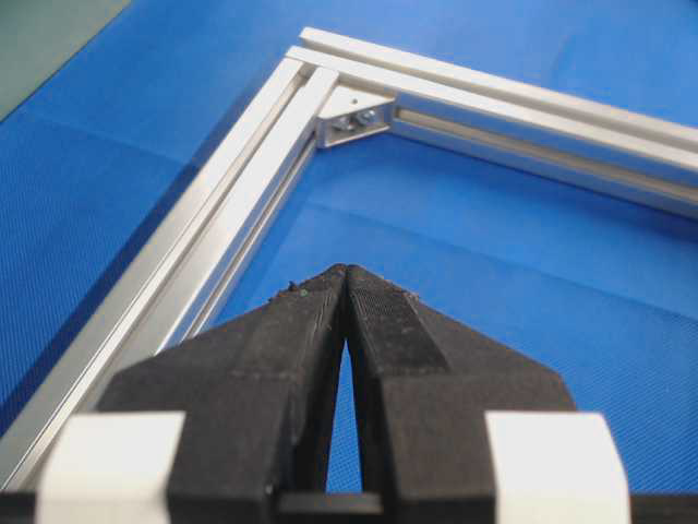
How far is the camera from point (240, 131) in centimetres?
31.5

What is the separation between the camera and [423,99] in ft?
1.09

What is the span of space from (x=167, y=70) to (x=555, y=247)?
0.727 ft

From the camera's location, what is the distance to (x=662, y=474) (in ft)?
0.79

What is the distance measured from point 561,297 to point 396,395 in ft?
0.77

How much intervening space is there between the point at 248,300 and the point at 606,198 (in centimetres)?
17.7

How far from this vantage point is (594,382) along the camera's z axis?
264 millimetres

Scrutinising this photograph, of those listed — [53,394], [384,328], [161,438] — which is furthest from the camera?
[53,394]

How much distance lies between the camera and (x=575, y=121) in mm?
321

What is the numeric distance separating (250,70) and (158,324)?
7.16 inches

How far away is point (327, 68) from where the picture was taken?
0.34m

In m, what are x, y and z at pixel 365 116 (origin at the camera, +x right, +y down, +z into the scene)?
(0.014, -0.068, 0.336)

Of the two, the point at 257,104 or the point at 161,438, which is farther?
the point at 257,104

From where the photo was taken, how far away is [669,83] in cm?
39.2

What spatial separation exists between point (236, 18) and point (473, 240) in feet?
0.68

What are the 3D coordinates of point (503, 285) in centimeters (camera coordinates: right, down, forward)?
(7.0, 1.2, 29.2)

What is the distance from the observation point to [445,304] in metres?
0.28

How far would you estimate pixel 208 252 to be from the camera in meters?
0.27

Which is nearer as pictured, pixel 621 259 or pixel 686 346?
pixel 686 346

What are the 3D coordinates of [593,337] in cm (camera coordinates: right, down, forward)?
(10.3, 3.2, 27.7)

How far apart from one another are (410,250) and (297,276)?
5.1 cm

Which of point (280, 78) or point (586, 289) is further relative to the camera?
point (280, 78)

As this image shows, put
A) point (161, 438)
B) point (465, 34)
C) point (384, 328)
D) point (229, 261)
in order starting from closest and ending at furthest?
point (161, 438) → point (384, 328) → point (229, 261) → point (465, 34)
